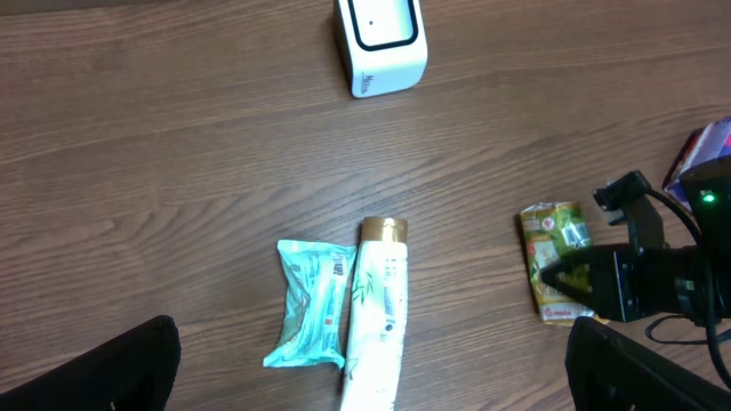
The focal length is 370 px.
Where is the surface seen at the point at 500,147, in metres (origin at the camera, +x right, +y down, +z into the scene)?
(0.170, -0.075, 0.472)

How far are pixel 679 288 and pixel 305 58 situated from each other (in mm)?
444

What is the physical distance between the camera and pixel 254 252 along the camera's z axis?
1.320 feet

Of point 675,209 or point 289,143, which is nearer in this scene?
point 675,209

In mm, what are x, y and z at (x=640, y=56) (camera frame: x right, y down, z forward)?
(399, -220, 536)

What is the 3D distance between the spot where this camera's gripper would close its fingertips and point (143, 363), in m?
0.05

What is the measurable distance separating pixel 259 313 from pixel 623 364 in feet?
1.21

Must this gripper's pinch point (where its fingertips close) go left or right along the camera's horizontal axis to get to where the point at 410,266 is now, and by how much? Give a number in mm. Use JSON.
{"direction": "right", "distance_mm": 50}

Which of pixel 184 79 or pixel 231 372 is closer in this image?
pixel 231 372

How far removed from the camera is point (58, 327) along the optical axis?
0.36 m

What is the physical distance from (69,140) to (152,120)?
87 millimetres

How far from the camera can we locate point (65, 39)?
419mm

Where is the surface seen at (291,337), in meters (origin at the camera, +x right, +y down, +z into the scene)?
(-0.074, 0.128, 0.363)

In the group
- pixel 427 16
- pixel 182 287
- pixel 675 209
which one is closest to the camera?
pixel 675 209

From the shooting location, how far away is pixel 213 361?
375mm

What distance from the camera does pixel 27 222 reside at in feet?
1.23

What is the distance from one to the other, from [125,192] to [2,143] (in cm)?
13.4

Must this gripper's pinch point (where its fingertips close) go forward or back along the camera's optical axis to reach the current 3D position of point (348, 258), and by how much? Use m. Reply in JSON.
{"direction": "forward", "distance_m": 0.296}

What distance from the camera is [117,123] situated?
408 millimetres

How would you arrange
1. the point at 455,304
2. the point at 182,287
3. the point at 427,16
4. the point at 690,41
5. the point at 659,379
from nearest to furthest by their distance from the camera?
the point at 659,379 < the point at 182,287 < the point at 455,304 < the point at 427,16 < the point at 690,41

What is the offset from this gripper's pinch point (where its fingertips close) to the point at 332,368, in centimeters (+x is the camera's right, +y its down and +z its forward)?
(-3.5, 13.7, 29.6)

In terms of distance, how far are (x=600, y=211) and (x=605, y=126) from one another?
12.3cm

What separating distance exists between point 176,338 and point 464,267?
0.38 m

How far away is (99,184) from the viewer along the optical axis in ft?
1.29

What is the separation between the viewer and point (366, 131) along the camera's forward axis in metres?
0.45

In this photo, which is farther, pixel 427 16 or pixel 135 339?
pixel 427 16

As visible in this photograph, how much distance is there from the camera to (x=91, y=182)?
39.2 cm
